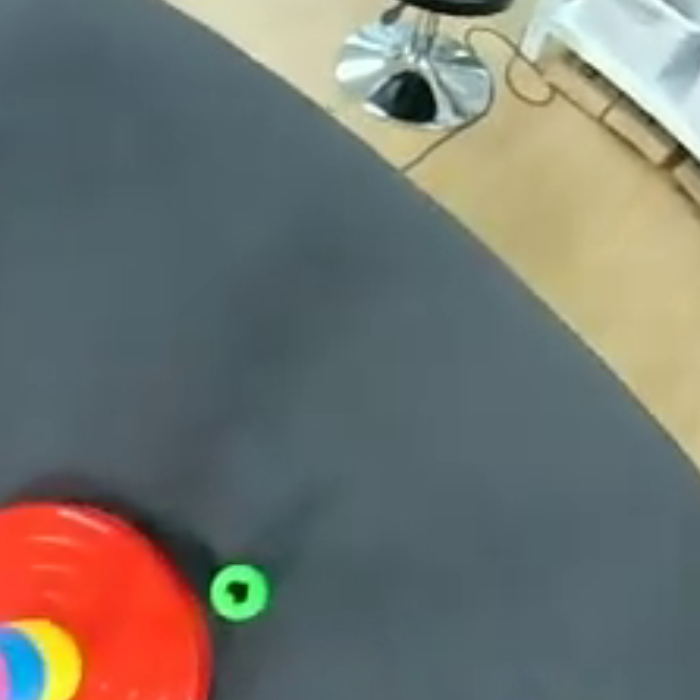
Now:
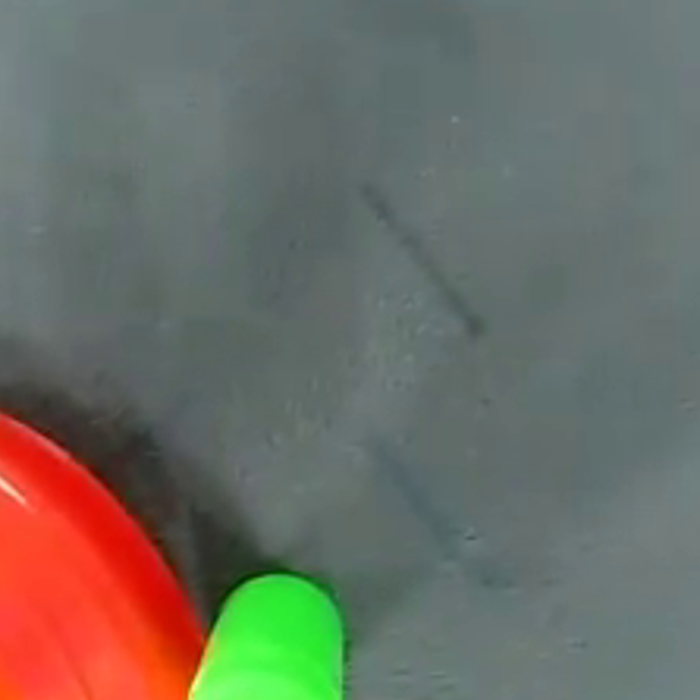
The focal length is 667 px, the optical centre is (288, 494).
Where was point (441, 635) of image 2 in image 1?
[298, 583]
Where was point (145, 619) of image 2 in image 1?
[181, 583]
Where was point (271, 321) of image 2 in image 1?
[218, 467]
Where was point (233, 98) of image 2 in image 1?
[195, 376]
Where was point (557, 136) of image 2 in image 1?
[326, 378]
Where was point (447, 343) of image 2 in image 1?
[286, 469]
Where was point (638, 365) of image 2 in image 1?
[366, 466]
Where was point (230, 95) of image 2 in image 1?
[193, 374]
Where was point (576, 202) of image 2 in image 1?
[334, 405]
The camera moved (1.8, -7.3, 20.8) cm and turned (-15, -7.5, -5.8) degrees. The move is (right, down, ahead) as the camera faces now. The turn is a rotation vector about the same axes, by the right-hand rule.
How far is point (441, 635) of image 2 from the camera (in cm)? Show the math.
Match in image 1: (298, 583)
Lens distortion: small
With the camera's turn undone = (298, 583) rotated by (15, 7.5, 5.8) degrees = (386, 412)
Disparity in y = 412 - 635 = -223 px
Pixels from centre = 412 - 494 = -82 px
Depth = (focal length * move down - pixels from centre * move ahead) / disparity = (667 * (-7.3) - (-82) * 20.8) / (-223) = (-4869.1 - (-1705.6)) / (-223) = -3163.5 / (-223) = 14.2 cm
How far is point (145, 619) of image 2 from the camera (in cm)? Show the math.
Match in image 1: (181, 583)
Lens distortion: small
With the camera's turn undone = (181, 583) rotated by (15, 7.5, 5.8) degrees = (270, 401)
Disparity in y = 401 - 619 = -218 px
Pixels from centre = 401 - 494 = -93 px
Depth = (focal length * move down - pixels from centre * move ahead) / disparity = (667 * (-7.3) - (-93) * 20.8) / (-218) = (-4869.1 - (-1934.4)) / (-218) = -2934.7 / (-218) = 13.5 cm
